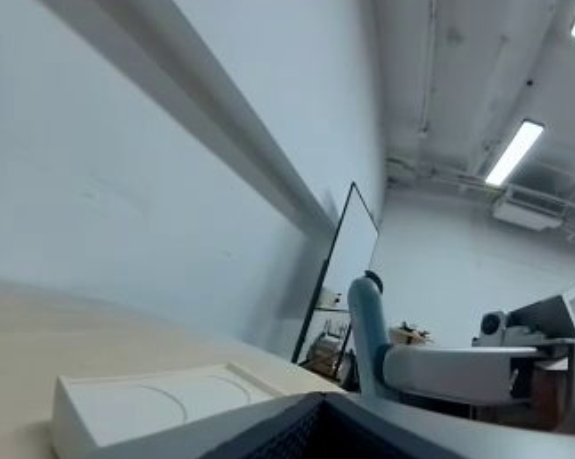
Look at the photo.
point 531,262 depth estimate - 3.02 m
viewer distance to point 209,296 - 1.17 m
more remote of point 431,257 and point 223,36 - point 431,257
